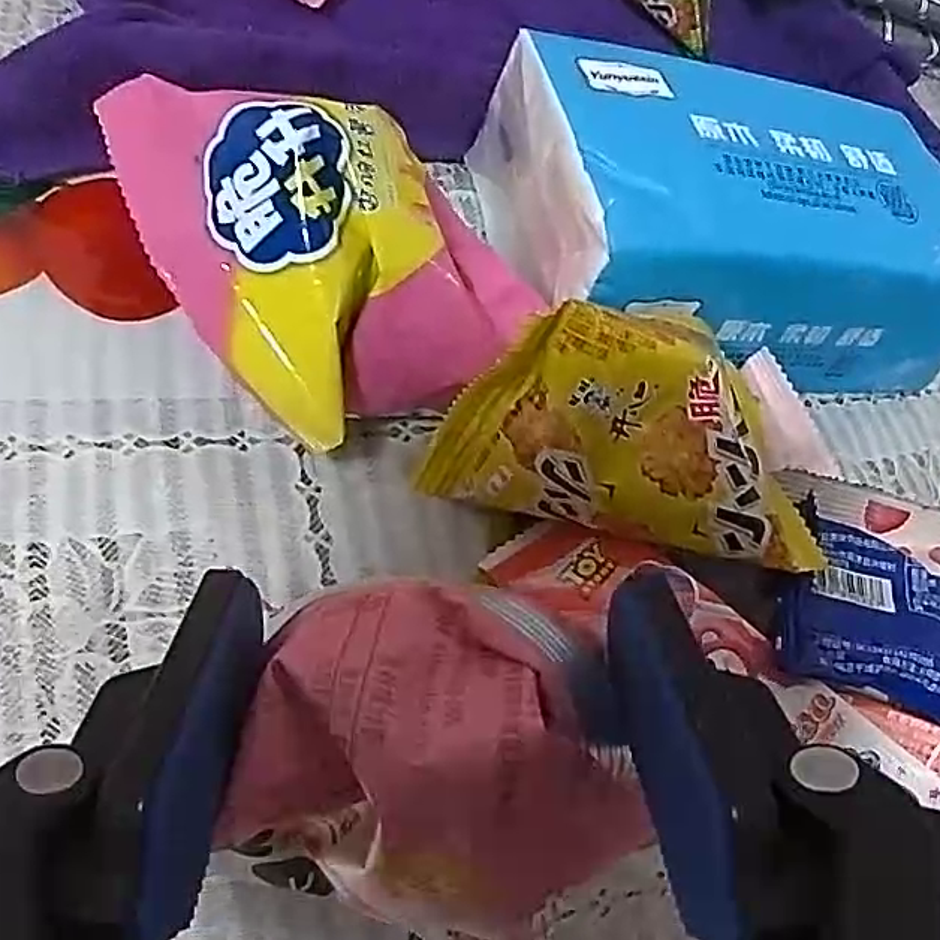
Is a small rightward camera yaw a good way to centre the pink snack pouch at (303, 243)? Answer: No
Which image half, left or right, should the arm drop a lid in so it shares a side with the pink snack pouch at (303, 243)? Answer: Left
